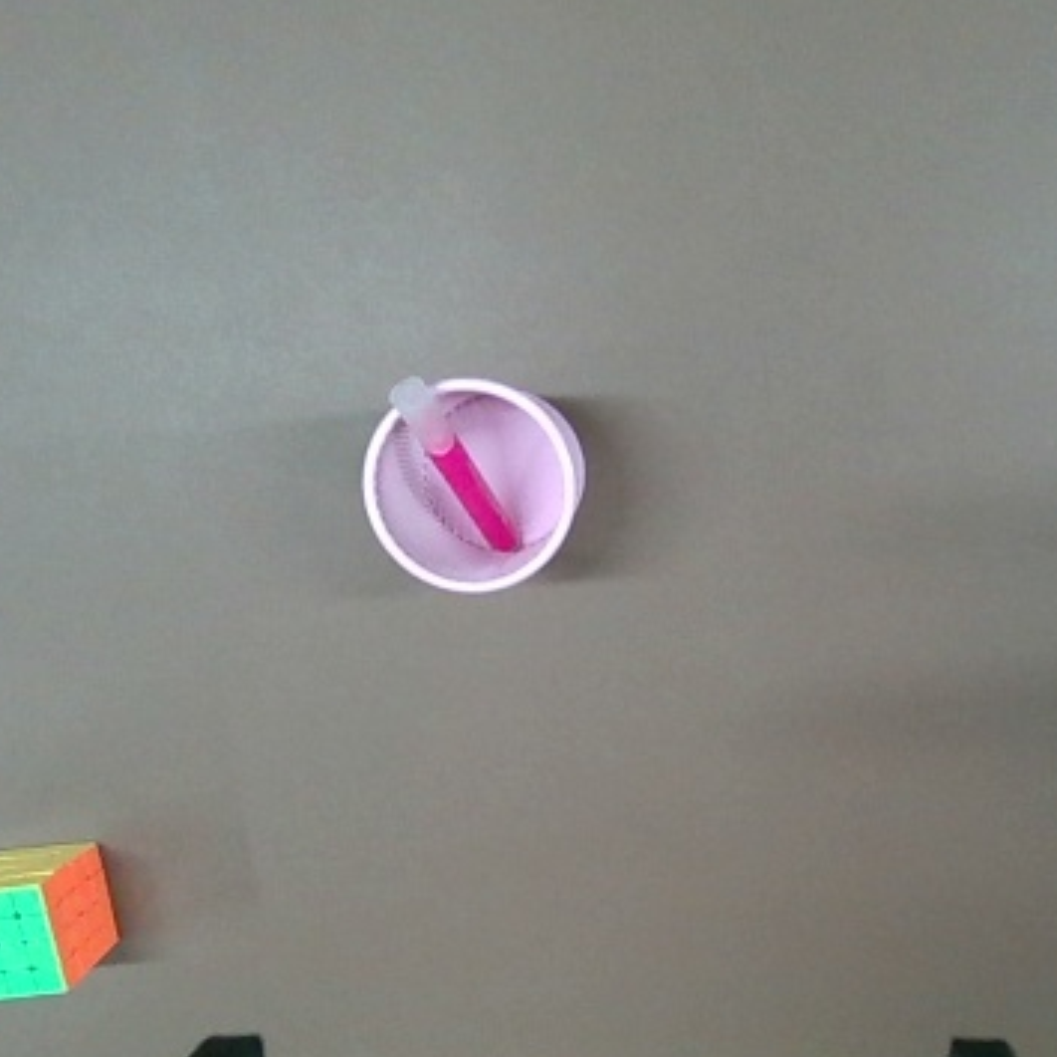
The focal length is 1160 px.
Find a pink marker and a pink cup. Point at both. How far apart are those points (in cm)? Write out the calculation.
Pink marker: pixel (476, 491), depth ~ 53.0 cm
Pink cup: pixel (395, 515), depth ~ 51.7 cm
Gap in the image plane ~ 3.6 cm
Depth gap = 53.0 - 51.7 = 1.3 cm
Distance = sqrt(gap in the image plane**2 + depth gap**2) = sqrt(3.6**2 + 1.3**2) = 3.8 cm
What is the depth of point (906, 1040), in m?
0.657
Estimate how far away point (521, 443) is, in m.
0.569
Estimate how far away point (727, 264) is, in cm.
56.1
